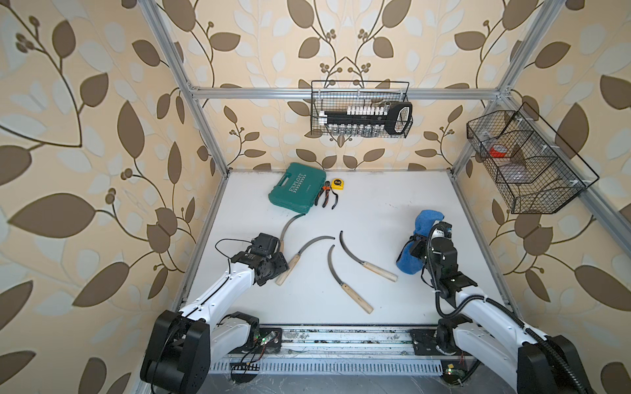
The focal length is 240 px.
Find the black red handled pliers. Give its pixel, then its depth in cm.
(327, 188), 114.5 cm
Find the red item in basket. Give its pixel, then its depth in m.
(498, 150), 0.822 m
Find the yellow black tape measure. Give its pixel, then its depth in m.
(337, 184), 1.153 m
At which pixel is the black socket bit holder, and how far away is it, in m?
(396, 118), 0.855 m
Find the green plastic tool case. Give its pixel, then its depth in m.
(297, 188), 1.091 m
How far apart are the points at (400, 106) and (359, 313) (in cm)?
71.1
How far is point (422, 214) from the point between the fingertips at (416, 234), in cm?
7.6
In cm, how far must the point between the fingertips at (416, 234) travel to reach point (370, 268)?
21.1
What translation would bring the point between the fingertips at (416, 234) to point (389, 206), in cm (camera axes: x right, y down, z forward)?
-3.8, -9.2, 22.2
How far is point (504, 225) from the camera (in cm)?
94.2
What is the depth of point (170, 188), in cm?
86.6
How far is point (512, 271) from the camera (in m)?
0.898
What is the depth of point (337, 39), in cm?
81.1
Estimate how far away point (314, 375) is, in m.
0.704
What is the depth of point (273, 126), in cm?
106.9
